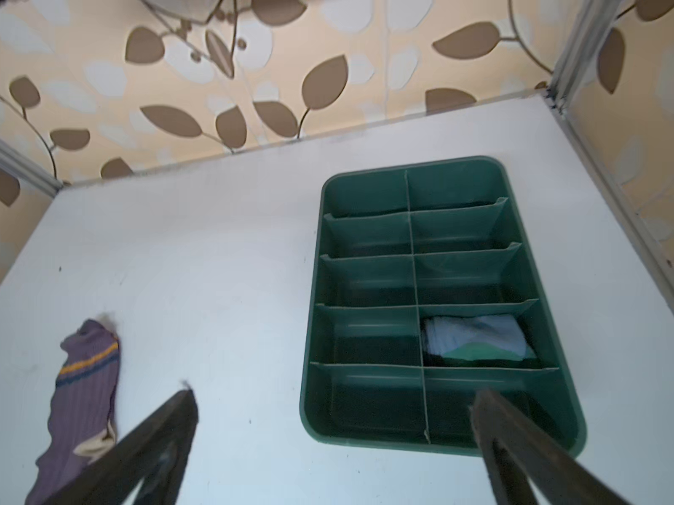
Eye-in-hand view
How far away from the viewer does point column 22, row 184 sit?
692 millimetres

How far apart, point to point, are the grey-blue sock seen at column 475, row 338 and point column 450, row 432?
100 millimetres

How far is the grey-blue sock seen at column 475, row 338 from me, looking through this camera?
289 millimetres

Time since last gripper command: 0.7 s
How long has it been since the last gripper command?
0.7 seconds

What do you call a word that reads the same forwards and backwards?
It is called a palindrome.

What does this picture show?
A gripper is held over a white surface with a dark green compartment tray holding a folded blue-grey cloth item, a purple striped sock to the left, and leaf-patterned wallpaper behind.

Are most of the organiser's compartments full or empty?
Most of the compartments are empty.

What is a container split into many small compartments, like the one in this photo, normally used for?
Sorting and storing small items

How far is point column 260, row 189 from where the picture was taken?
548 millimetres

